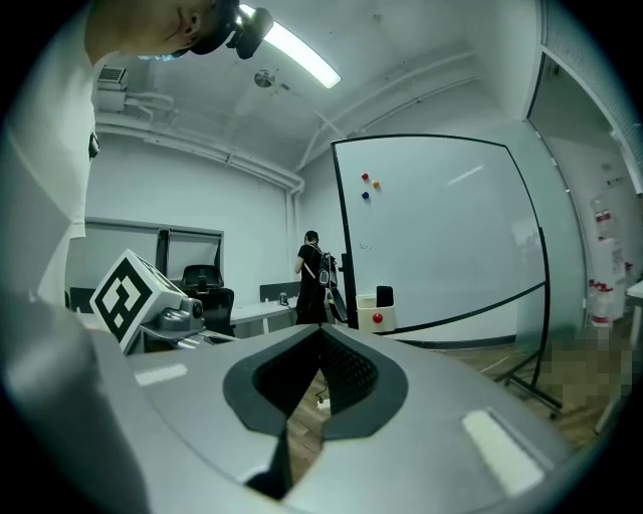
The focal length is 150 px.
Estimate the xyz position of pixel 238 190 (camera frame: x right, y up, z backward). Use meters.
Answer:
(-1.323, 0.992, -2.134)

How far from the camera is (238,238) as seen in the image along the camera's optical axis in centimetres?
210.1

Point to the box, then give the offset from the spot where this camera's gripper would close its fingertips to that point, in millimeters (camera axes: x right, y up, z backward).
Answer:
[368, 316], offset (153, -150, -339)

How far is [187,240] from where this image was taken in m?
1.682

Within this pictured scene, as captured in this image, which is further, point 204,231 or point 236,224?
point 236,224

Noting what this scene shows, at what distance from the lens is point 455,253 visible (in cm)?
50.3

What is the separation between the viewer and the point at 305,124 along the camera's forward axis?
2085 millimetres

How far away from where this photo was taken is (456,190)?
1.737 feet

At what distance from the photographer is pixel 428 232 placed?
1.759 ft

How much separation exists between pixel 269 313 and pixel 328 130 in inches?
114.45

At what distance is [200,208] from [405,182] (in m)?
2.359

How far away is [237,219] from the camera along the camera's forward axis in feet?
6.908

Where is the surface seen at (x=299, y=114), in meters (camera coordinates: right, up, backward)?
(-0.345, 2.162, -1.881)

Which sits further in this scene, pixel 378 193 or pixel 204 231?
pixel 204 231

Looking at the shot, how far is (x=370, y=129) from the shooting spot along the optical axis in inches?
78.75

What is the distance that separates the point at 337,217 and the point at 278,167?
1.276 meters

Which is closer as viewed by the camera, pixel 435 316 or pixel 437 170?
pixel 435 316

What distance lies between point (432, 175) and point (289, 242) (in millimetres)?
2416
